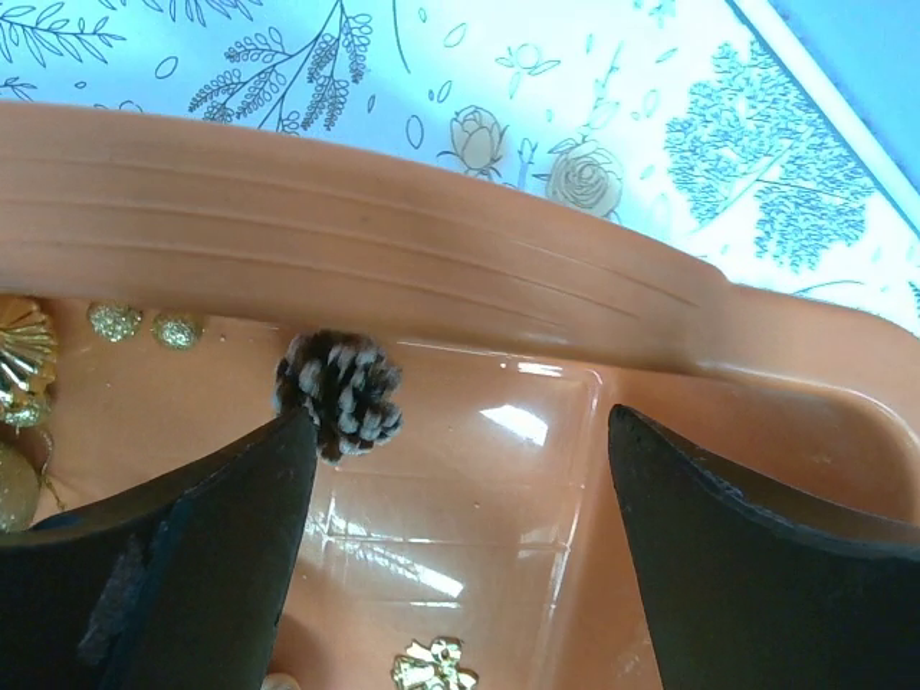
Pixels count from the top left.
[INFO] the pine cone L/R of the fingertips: left
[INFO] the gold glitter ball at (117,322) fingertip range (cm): 10.6
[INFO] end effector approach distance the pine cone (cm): 1.6
